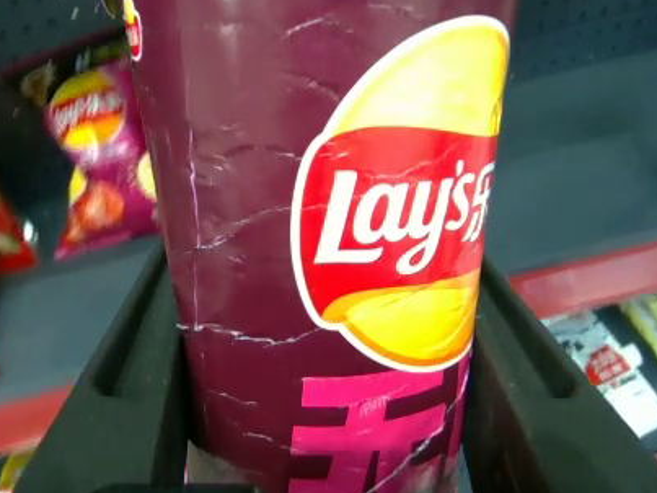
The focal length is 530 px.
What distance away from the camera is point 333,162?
2.56 inches

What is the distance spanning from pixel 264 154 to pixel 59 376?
40.7 centimetres

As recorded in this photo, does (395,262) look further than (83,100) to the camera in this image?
No

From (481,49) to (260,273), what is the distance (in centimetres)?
3.9

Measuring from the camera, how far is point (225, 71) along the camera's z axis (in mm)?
62

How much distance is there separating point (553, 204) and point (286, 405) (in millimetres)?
463

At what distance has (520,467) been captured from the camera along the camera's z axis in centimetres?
7.3

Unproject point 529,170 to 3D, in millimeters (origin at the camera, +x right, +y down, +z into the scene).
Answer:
(189, -72, 536)

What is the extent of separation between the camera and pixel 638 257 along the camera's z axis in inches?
17.02

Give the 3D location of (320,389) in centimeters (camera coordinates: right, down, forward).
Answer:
(-0.1, 2.0, 7.6)

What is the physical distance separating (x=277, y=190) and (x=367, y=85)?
0.053 feet

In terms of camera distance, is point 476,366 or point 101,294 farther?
point 101,294

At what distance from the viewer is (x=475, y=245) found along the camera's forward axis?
0.080 m

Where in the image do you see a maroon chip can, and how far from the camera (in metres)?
(323, 199), 0.067 metres

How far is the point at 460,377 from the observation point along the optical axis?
0.284 feet

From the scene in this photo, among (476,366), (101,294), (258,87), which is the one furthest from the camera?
(101,294)

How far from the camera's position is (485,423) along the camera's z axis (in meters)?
0.086

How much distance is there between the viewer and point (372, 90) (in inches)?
2.47
